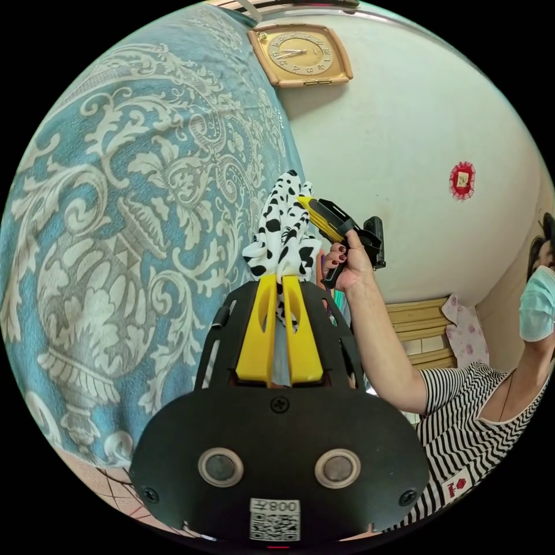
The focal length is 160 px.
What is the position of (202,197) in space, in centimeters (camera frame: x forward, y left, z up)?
(15.6, 8.7, 9.7)

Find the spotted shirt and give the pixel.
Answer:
(283, 231)

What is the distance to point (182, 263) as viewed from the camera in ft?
0.439

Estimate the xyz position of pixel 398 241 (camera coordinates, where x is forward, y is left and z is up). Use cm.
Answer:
(124.7, -110.2, 38.9)

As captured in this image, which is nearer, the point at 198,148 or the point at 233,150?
the point at 198,148

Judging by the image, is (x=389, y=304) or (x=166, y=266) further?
(x=389, y=304)

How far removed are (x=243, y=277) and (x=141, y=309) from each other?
0.524 feet

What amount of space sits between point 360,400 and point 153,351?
13.3cm

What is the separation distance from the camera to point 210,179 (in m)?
0.168

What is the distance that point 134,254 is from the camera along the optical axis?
3.46 inches

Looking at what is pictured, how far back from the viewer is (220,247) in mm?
187

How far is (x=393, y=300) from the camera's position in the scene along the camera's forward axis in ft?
6.588

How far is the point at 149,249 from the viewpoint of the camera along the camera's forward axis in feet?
0.331

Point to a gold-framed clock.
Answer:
(300, 55)

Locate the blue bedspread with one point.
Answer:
(116, 202)

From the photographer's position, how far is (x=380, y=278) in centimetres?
170.1

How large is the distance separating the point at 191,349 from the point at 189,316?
0.031 meters

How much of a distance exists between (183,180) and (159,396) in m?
0.194

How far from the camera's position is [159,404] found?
0.082 meters

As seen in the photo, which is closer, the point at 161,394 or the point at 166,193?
the point at 161,394
